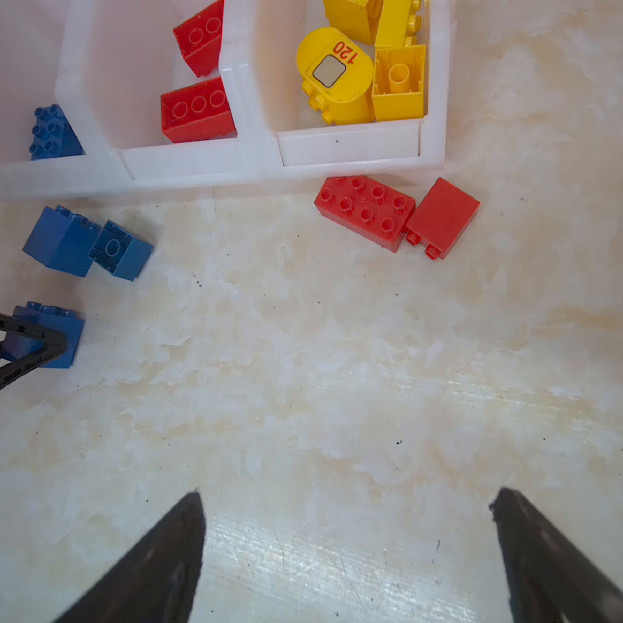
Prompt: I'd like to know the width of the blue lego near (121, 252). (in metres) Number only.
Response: 0.040

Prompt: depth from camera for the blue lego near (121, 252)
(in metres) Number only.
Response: 0.279

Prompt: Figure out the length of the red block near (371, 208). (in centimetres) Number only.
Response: 6.4

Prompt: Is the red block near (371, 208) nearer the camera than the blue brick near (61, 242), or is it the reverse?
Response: red block

